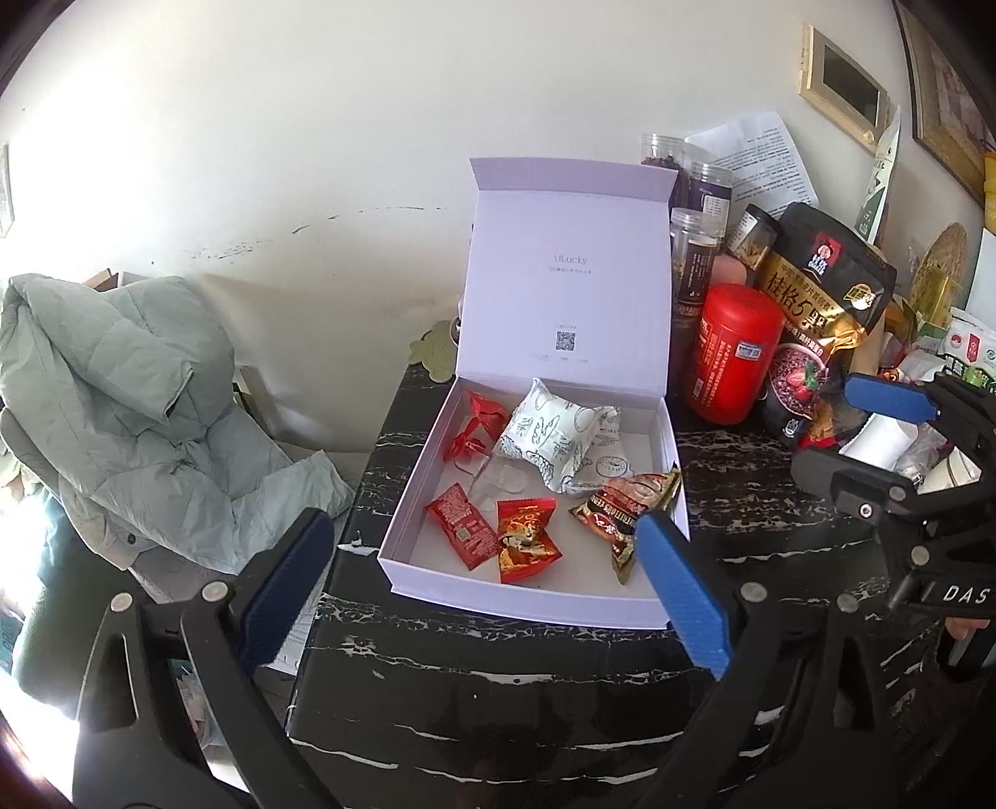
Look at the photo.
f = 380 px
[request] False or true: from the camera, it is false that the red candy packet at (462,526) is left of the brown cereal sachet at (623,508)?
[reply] False.
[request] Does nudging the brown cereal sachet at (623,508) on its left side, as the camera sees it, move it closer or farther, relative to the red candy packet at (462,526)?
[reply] Farther.
